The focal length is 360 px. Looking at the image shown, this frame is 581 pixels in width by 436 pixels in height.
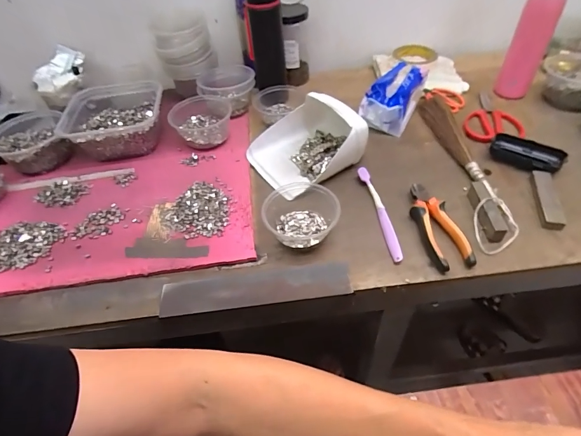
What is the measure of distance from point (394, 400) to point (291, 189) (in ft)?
1.126

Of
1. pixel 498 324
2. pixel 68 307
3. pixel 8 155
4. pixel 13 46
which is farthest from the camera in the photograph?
pixel 498 324

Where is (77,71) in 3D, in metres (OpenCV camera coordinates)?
(-0.449, -0.309, 0.752)

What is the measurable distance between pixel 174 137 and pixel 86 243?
26.9cm

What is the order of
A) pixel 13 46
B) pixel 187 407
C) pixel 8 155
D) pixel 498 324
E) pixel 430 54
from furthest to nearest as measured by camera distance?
pixel 498 324 → pixel 13 46 → pixel 430 54 → pixel 8 155 → pixel 187 407

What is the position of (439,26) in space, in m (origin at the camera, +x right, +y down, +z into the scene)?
(0.407, -0.524, 0.974)

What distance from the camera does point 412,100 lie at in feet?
2.316

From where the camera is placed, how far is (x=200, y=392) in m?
0.292

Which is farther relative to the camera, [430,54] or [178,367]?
[430,54]

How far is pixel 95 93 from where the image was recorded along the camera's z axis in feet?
2.284

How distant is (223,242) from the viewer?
1.689 ft

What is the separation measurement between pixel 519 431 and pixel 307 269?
0.281 m

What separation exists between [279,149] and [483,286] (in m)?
0.398

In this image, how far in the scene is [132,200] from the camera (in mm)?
582

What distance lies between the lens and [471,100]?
0.734 m

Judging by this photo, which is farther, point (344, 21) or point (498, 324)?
point (498, 324)

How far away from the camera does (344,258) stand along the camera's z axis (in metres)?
0.492

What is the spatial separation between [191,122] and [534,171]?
1.954ft

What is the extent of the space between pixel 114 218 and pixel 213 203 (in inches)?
6.25

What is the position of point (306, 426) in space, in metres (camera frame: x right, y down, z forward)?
(0.013, 0.166, 0.284)

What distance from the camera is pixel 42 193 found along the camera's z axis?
603 mm

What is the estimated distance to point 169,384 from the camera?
273mm

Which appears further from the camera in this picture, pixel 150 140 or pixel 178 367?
pixel 150 140
